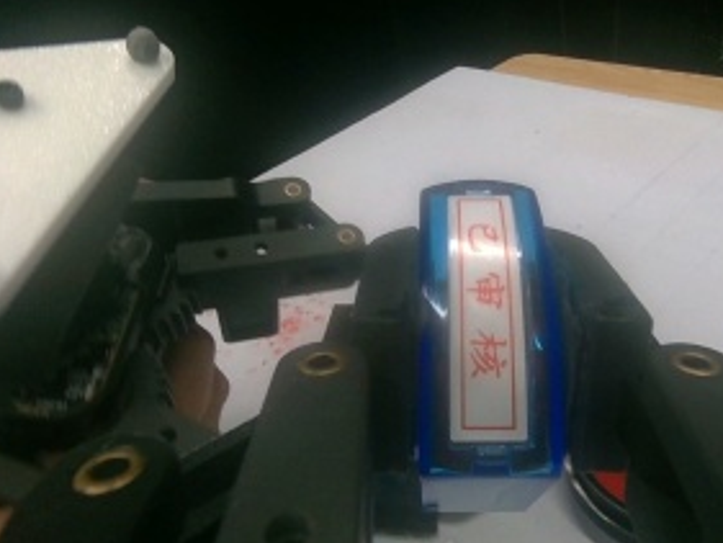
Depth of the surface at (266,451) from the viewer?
about 2.3 inches
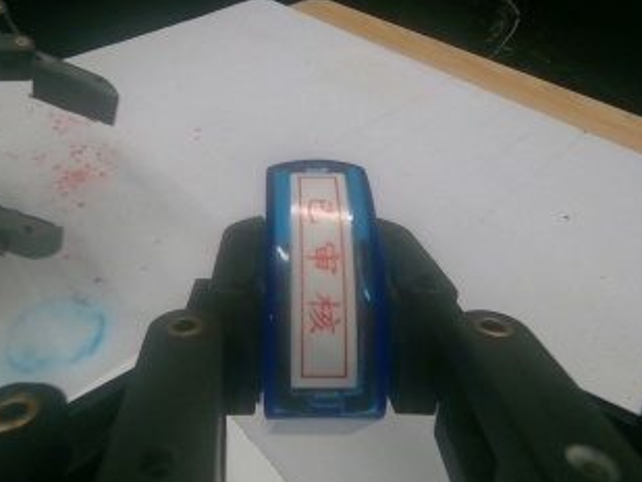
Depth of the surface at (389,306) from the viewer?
about 3.3 inches
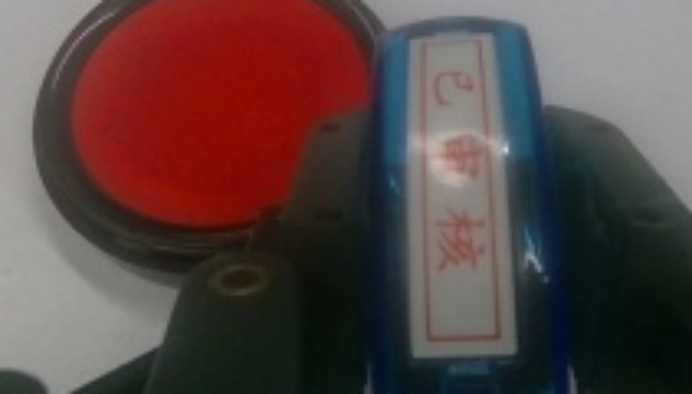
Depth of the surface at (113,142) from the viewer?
about 5.1 inches
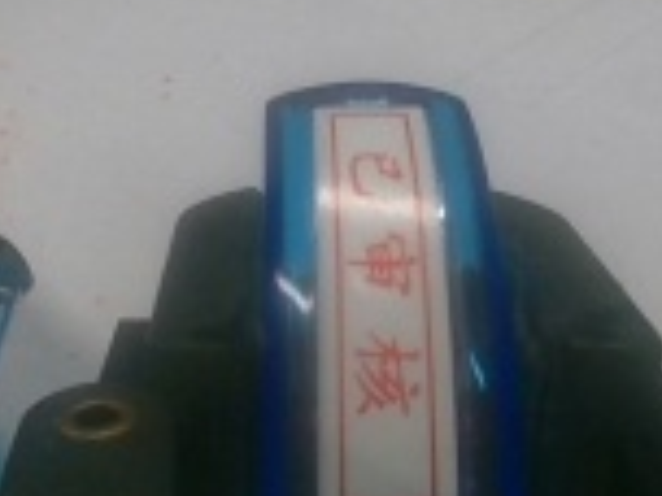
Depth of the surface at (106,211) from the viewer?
about 12.1 inches
